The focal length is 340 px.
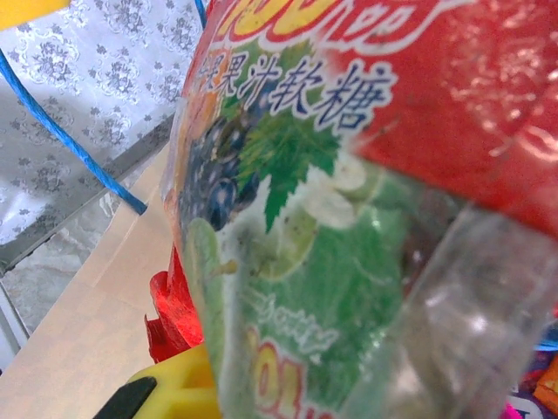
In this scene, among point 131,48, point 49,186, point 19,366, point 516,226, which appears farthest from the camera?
point 49,186

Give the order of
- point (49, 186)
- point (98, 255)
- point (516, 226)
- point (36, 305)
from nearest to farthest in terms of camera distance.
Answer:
point (516, 226) < point (98, 255) < point (36, 305) < point (49, 186)

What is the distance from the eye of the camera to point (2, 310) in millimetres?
445

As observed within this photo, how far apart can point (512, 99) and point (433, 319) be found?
3.5cm

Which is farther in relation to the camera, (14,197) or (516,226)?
(14,197)

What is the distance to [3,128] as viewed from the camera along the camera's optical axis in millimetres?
420

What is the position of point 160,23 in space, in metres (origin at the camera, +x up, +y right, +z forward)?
(0.267, -0.170, 0.482)

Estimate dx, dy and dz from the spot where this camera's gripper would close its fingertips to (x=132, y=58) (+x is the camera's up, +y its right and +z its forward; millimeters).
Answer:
(252, -213, 392)

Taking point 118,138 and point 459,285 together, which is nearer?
point 459,285

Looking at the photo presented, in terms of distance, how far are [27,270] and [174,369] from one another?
0.524 m

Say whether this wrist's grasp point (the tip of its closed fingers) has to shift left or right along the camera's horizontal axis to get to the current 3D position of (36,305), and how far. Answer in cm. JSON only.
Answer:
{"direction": "left", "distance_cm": 32.1}

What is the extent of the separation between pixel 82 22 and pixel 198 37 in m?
0.173

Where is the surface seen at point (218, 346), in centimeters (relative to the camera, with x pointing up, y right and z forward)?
(-2.4, -1.1, 6.1)

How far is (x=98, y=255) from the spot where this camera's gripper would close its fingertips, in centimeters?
11.8

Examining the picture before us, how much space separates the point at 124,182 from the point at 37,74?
17.4 cm

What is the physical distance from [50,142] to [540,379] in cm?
63.0

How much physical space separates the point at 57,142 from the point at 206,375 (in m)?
0.525

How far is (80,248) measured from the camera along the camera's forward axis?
472mm

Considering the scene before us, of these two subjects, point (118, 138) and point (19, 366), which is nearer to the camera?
point (19, 366)

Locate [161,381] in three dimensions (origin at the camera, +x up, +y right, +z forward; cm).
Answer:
(-3.1, -2.2, 6.2)

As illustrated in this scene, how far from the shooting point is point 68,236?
19.09 inches

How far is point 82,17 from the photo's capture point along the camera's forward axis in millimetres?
411

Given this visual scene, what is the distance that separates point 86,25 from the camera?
41.9 centimetres

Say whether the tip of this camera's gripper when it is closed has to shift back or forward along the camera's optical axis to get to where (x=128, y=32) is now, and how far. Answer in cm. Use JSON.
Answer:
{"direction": "forward", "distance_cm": 36.6}

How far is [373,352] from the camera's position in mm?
49

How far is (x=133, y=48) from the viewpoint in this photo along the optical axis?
1.562 feet

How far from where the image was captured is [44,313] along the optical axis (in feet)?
1.424
